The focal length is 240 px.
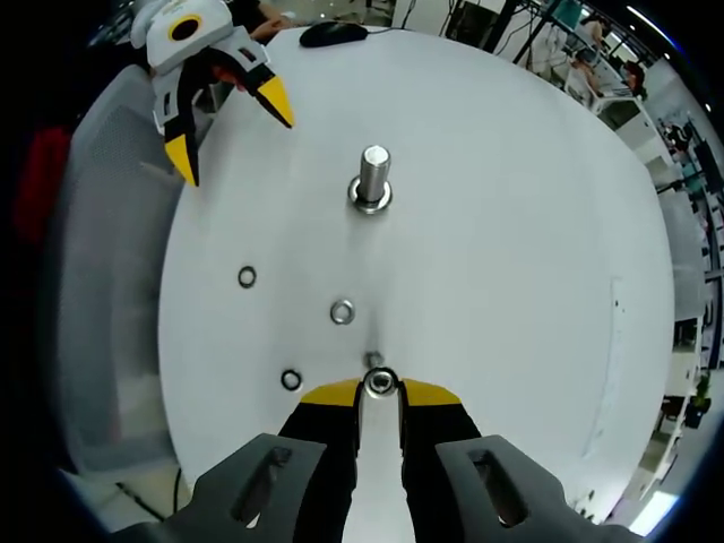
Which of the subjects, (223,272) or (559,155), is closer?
(223,272)

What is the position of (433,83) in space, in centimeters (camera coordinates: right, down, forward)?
(8.6, -26.1, 23.7)

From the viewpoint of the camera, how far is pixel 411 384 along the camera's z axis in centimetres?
10.4

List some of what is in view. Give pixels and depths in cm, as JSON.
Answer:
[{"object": "small washer", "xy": [381, 381], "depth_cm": 12.3}]

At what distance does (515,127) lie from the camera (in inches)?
9.36

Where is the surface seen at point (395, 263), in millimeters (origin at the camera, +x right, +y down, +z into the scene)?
(21, -11, 197)

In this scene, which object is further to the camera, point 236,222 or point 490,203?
point 490,203

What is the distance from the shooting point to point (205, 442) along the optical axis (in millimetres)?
159

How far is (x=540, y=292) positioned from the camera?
205 millimetres

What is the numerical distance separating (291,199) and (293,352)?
0.432 ft

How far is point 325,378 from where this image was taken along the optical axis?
7.09 inches

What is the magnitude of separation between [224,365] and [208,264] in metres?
0.09

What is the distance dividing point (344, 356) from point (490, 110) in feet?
1.14

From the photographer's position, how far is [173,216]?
19.1cm

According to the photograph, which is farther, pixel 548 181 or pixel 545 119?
pixel 545 119

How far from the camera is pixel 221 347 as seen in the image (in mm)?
176

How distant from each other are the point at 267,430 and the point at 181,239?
0.20 metres

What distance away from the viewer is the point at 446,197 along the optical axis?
0.689 feet
